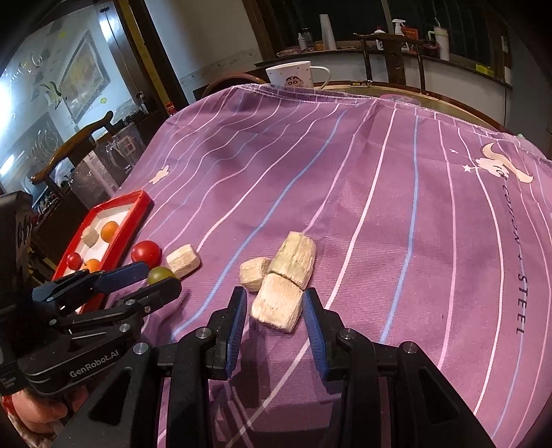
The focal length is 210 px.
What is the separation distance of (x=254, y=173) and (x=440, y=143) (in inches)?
10.70

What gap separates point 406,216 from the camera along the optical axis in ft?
0.51

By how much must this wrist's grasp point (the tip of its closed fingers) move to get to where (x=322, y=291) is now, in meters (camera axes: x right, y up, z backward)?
(0.033, 0.000, -0.009)

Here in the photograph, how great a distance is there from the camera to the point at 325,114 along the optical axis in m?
0.33

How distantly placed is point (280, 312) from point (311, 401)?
0.06 m

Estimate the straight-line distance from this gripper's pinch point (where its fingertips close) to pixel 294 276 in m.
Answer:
0.02

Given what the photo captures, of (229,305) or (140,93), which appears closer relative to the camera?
(229,305)

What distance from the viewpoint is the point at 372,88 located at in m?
0.51

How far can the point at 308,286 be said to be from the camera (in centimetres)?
14.3

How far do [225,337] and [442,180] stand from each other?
244mm

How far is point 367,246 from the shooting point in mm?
149

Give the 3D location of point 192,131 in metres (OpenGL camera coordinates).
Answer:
(-0.174, 0.233, -0.395)

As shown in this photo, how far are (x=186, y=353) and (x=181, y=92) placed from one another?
1.88m

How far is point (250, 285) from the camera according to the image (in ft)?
0.46

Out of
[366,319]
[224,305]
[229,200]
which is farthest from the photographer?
[229,200]

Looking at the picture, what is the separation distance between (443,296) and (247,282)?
5.44 inches

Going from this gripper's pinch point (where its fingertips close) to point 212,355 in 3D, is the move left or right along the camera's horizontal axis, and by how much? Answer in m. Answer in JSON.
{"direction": "left", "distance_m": 0.023}

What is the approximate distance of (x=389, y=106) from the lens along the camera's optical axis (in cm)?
28.9

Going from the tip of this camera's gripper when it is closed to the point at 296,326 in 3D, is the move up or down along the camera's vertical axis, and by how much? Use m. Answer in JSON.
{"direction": "down", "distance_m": 0.021}

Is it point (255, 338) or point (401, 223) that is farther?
point (401, 223)

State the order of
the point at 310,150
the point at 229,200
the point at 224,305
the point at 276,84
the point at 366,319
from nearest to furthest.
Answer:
the point at 366,319 → the point at 224,305 → the point at 229,200 → the point at 310,150 → the point at 276,84

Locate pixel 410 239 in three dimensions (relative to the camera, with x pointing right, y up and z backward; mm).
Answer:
(109, -1, -141)

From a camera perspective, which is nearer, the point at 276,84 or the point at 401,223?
the point at 401,223

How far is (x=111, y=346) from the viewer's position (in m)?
0.07

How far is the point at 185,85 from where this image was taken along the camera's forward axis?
1.43 m

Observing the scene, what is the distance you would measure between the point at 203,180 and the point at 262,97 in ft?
0.89

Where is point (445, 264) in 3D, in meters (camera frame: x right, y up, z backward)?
(0.130, -0.019, -0.119)
